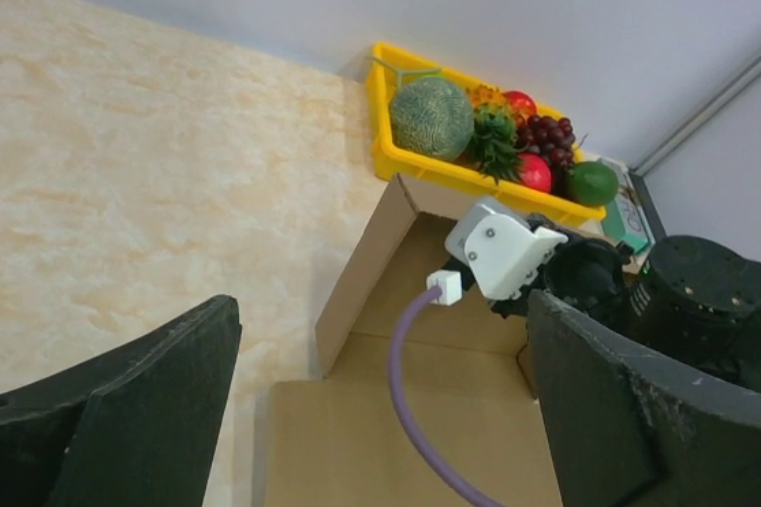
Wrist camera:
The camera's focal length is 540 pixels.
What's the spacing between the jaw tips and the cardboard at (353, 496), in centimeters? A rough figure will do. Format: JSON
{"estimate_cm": 36}
